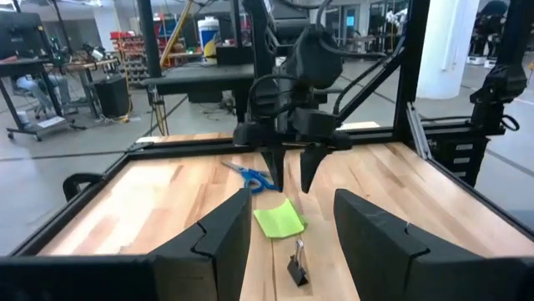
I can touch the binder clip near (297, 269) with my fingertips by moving 2.5 cm to the right, 20.3 cm down and 17.8 cm forward.
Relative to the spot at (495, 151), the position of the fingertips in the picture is lower.
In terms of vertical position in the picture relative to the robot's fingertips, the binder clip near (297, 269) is further down.
